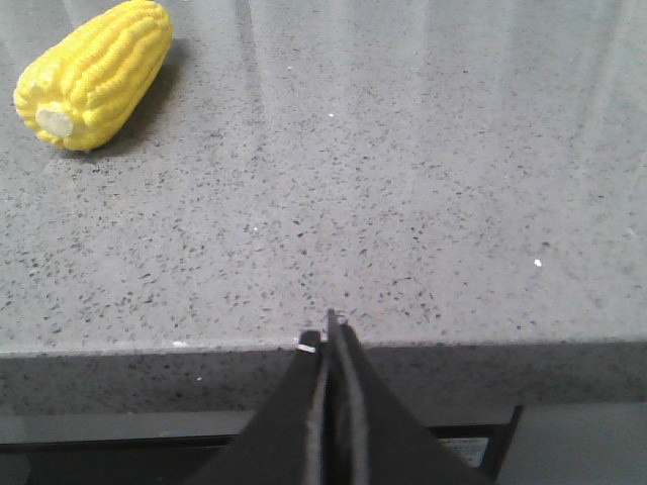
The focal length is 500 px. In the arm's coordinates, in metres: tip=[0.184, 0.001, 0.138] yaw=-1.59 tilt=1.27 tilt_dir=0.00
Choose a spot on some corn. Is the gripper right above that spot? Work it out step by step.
Corn: at (79, 91)
Spot straight below the gripper: (342, 445)
Offset right in the image ≈ -0.118 m
Offset up in the image ≈ 0.159 m
Image right, in the arm's axes = (cos(yaw), sin(yaw)) = (cos(-1.59), sin(-1.59)) = (-0.019, -1.000)
Image up, in the arm's axes = (-sin(yaw), cos(yaw)) = (1.000, -0.019)
Move = offset right × image right + offset up × image up = -0.118 × (-0.019, -1.000) + 0.159 × (1.000, -0.019) = (0.161, 0.115) m
Target = tip + move = (0.184, 0.001) + (0.161, 0.115) = (0.345, 0.116) m
Length of the move = √(0.161² + 0.115²) = 0.198 m
Lined up (within 0.02 m)? 0.198 ≥ 0.02, so no
